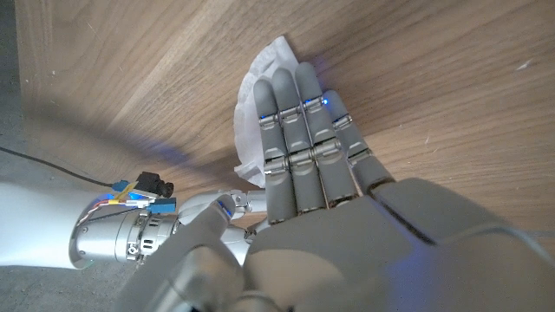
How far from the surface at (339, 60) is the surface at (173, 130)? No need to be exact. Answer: 205 millimetres
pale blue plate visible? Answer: No
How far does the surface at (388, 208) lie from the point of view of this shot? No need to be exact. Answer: 64 millimetres
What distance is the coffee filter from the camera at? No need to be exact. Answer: 164 millimetres
